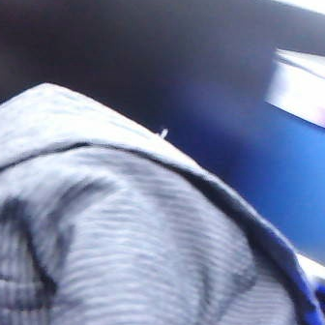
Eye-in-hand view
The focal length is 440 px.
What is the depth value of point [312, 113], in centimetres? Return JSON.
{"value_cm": 81.0}

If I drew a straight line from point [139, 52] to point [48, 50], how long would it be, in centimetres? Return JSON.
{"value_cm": 9.8}

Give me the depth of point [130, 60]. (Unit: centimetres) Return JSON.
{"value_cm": 45.8}

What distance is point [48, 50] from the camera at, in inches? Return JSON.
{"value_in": 15.8}

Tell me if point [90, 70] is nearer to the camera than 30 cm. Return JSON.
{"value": false}

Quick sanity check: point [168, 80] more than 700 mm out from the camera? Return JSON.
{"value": false}

